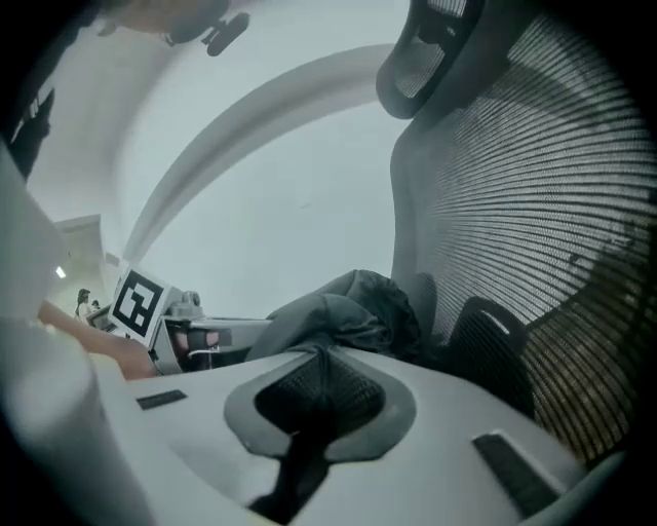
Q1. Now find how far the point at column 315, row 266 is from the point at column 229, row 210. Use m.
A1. 0.507m

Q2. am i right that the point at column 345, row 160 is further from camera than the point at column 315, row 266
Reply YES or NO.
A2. NO

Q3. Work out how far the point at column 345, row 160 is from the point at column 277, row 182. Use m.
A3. 0.286m

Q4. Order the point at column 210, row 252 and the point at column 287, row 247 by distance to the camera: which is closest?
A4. the point at column 287, row 247

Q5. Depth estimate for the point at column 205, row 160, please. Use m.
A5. 0.601m

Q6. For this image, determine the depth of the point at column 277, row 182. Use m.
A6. 0.583m

